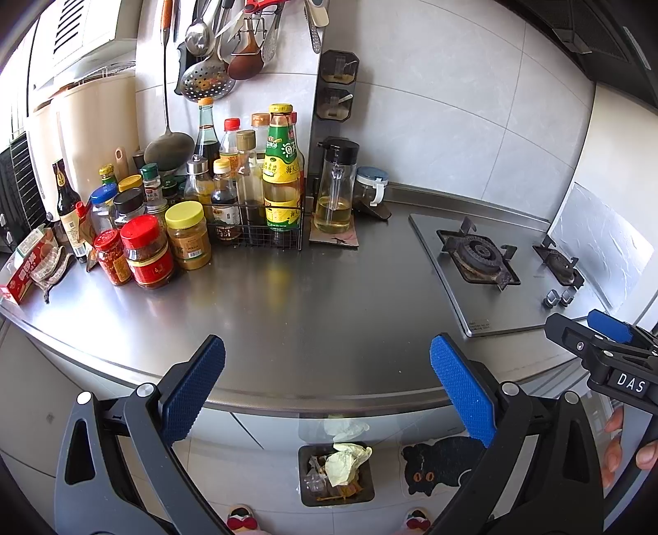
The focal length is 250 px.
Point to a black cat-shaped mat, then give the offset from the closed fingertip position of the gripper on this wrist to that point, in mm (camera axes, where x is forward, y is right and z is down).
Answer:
[440, 465], offset (640, 491, 848)

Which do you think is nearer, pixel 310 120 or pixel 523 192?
pixel 310 120

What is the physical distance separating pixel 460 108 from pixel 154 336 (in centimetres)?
87.6

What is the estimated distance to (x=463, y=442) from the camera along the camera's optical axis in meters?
0.852

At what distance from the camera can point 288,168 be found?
39.0cm

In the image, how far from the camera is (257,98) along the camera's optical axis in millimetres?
430

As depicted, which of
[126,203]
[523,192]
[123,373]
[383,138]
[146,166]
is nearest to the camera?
[123,373]

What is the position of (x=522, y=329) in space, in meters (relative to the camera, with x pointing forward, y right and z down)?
(0.386, 0.388, 0.130)

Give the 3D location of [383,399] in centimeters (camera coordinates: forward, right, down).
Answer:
(28.6, 7.0, 17.2)

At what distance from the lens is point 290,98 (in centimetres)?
43.7

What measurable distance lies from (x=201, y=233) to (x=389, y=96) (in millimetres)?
555

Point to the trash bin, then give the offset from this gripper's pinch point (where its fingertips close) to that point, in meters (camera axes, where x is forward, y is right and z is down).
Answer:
(336, 473), offset (0.396, 0.021, 0.545)

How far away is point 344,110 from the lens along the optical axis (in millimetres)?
497

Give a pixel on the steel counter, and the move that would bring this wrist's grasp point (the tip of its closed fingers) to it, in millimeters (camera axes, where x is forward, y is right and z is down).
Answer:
(313, 296), offset (277, -25, 17)

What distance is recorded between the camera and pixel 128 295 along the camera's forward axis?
34.4 cm

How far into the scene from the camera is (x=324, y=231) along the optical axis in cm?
54.0

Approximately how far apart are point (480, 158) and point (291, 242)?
25.40 inches

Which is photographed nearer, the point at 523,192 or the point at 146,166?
the point at 146,166

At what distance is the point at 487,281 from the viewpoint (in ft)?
1.556

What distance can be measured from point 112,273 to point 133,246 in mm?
107
